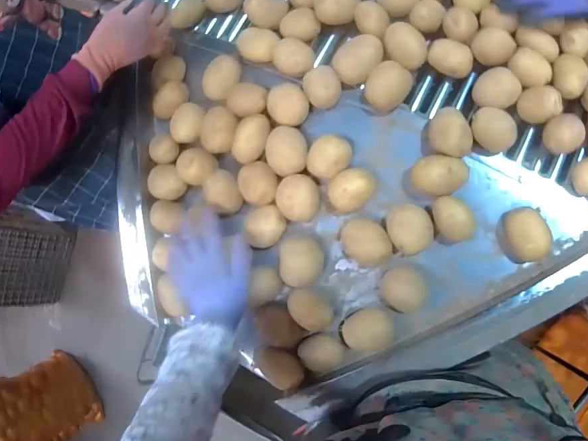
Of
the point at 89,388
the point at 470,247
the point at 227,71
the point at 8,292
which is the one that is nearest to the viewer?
the point at 470,247

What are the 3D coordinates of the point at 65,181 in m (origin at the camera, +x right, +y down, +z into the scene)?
(-0.357, -0.063, 0.568)

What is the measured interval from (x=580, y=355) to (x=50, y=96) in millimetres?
1365

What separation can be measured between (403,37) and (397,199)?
0.770 feet

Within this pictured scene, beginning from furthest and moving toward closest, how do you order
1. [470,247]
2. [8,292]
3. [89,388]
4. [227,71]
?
1. [89,388]
2. [8,292]
3. [227,71]
4. [470,247]

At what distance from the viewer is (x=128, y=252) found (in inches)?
24.48

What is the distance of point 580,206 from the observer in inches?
18.95

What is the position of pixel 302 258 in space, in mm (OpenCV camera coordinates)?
(11, 51, 561)

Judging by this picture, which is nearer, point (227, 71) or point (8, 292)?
point (227, 71)

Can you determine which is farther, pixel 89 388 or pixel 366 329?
pixel 89 388

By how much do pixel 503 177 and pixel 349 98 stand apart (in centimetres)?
25.0

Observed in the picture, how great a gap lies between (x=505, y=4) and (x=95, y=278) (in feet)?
5.42

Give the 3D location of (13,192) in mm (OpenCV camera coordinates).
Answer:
(-358, -39, 433)

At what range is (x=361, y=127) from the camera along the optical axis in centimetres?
58.1

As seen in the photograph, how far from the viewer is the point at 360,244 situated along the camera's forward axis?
0.53 m

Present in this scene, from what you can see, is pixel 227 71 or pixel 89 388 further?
pixel 89 388

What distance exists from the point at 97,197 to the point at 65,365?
1288 mm

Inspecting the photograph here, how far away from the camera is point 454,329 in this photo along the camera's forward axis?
48.5 centimetres

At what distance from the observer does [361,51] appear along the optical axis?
0.53m

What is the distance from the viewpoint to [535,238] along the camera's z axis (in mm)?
445

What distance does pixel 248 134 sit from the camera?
1.922 ft

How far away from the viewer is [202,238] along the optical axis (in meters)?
0.55

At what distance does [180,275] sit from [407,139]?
1.212 ft
